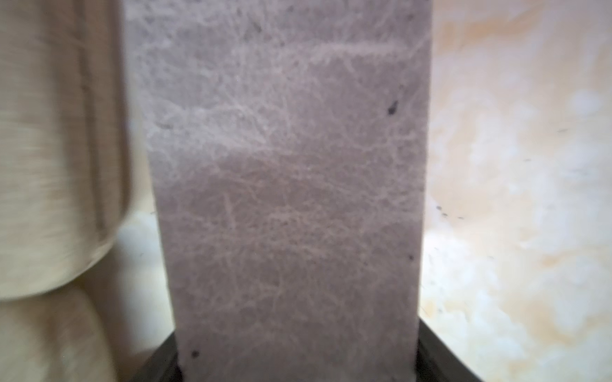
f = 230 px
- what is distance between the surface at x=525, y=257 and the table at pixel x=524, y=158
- about 0.059 m
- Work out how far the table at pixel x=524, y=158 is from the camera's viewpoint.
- about 0.136 m
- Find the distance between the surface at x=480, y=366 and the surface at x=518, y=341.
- about 0.030 m
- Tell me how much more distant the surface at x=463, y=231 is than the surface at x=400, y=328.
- about 0.072 m
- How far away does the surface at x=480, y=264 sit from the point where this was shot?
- about 0.147 m
